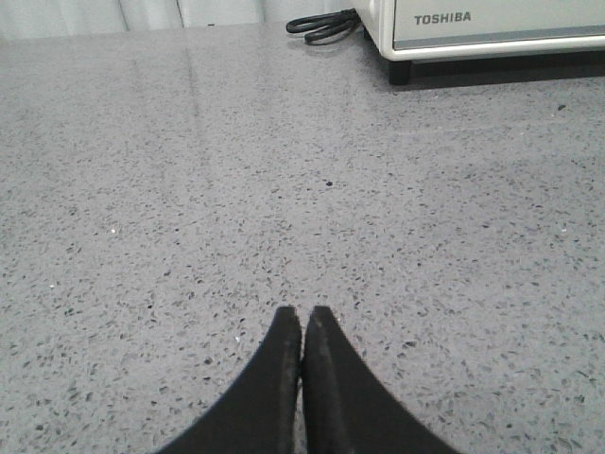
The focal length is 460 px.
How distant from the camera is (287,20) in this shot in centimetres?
61.1

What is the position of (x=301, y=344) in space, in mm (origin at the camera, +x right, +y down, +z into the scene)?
(0, 31, 103)

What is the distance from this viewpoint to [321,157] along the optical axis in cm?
29.1

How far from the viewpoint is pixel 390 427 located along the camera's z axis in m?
0.064

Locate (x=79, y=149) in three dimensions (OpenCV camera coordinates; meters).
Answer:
(-0.155, -0.039, 0.323)

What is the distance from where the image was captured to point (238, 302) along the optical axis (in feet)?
0.630

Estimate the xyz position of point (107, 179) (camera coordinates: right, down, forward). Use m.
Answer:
(-0.120, -0.016, 0.286)

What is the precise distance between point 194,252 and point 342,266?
0.234ft

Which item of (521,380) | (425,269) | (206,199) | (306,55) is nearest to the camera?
(521,380)

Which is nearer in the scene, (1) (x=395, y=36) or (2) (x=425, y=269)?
(2) (x=425, y=269)

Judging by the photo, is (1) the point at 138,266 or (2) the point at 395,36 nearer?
(1) the point at 138,266

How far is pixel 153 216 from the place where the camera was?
249 millimetres

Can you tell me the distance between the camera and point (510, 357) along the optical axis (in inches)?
6.37

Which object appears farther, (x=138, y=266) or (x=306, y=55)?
(x=306, y=55)

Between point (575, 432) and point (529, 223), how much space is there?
4.15 inches

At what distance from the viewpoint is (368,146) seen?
0.979 feet

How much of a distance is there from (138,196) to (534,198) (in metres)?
0.215

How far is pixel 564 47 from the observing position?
330 mm

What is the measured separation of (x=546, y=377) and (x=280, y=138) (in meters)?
0.215

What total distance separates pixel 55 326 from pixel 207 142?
165 millimetres

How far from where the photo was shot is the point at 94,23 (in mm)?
608

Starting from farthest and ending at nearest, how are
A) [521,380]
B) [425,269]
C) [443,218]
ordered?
[443,218]
[425,269]
[521,380]

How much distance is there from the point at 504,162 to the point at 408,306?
13.1 cm
